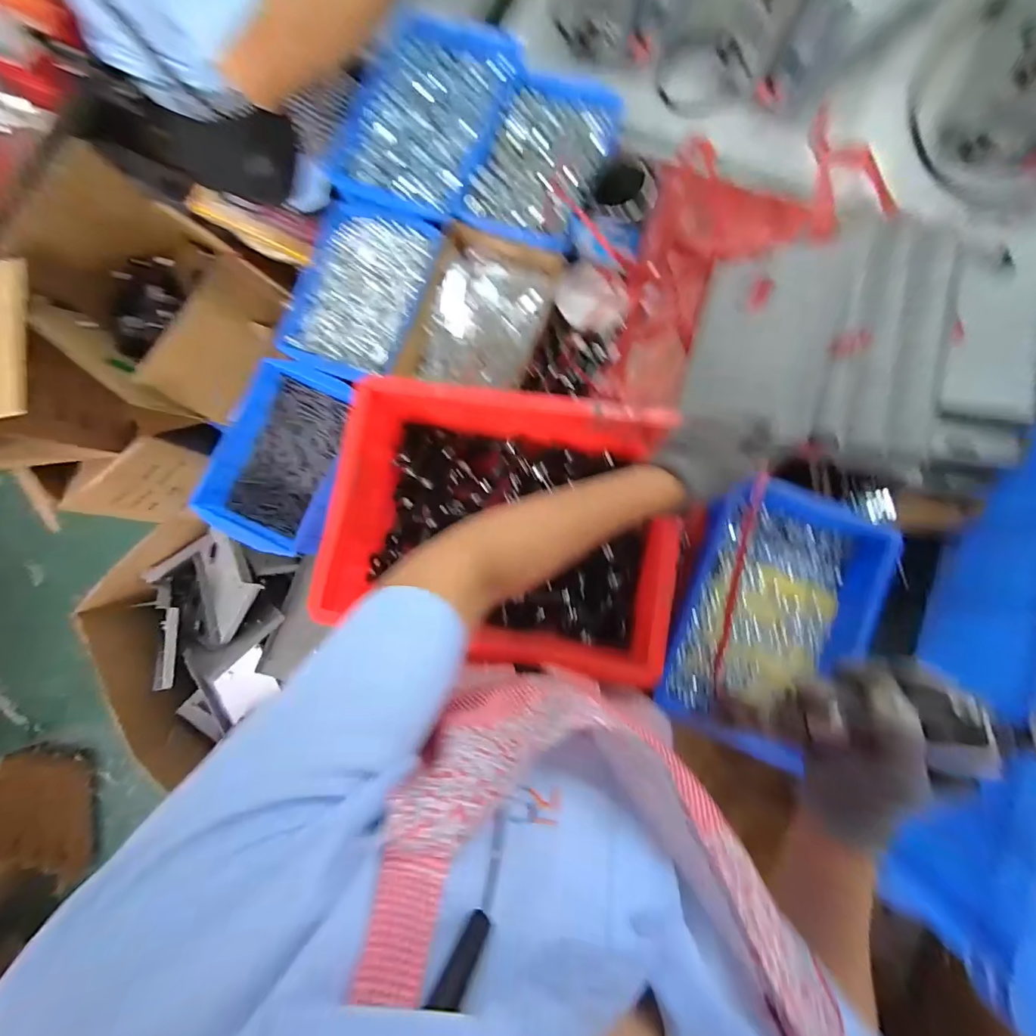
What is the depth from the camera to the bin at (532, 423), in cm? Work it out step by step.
Edges: (330, 495), (680, 557)
Physical size across the line of sight ~ 45.5 cm
Apparent size = sqrt((680 - 330)**2 + (557 - 495)**2) = 355 px
Focal length ~ 450 px
Depth = focal length * physical size / apparent size = 450 * 45.5 / 355 = 57.7 cm
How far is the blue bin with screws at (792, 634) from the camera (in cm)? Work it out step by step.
Edges: (820, 496), (726, 744)
Physical size across the line of sight ~ 32.7 cm
Apparent size = sqrt((820 - 726)**2 + (744 - 496)**2) = 265 px
Depth = focal length * physical size / apparent size = 450 * 32.7 / 265 = 55.5 cm
